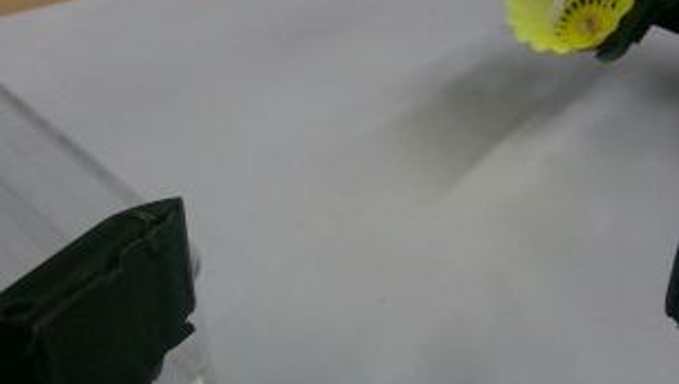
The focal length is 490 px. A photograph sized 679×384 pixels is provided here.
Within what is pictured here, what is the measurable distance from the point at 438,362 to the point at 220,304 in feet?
0.318

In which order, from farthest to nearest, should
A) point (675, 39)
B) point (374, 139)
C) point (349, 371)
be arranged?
point (675, 39) > point (374, 139) > point (349, 371)

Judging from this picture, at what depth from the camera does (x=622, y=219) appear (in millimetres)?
276

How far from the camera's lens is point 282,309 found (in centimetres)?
21.4

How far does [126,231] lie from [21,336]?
0.024 metres

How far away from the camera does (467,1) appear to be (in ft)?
1.594

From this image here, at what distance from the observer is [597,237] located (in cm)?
26.3

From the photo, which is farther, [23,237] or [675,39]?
[675,39]

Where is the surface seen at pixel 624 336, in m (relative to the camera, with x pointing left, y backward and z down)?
(-0.136, -0.218, 0.069)

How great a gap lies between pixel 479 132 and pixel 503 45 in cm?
14.3

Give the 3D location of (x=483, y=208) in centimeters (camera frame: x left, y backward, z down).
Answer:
(-8.2, -27.0, 1.0)

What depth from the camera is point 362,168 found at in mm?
286

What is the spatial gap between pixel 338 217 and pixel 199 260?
71 mm

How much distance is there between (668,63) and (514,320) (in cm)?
36.5

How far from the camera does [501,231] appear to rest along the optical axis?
0.851ft

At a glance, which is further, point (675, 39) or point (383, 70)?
point (675, 39)

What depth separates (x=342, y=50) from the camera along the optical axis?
0.387 meters

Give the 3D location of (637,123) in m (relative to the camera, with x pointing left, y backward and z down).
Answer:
(-0.229, -0.353, -0.053)

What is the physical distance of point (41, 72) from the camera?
323 mm

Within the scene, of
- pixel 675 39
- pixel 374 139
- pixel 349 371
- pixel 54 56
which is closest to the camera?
pixel 349 371

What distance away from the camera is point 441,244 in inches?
9.78

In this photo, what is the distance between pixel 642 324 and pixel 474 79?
21.9 centimetres
